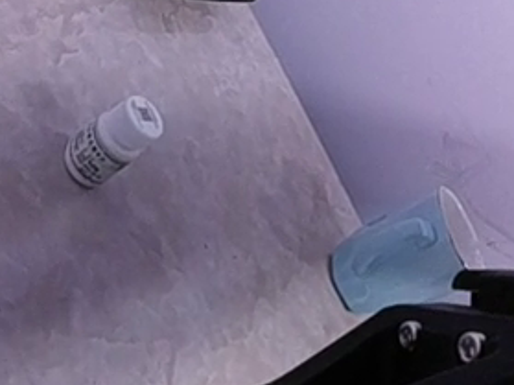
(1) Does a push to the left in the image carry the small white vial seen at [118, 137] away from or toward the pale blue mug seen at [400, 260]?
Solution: Away from.
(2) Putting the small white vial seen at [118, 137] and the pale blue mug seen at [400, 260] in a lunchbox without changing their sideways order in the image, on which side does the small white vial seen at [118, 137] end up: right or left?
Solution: Left.
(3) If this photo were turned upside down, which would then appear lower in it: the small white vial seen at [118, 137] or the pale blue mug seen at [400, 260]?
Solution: The small white vial.
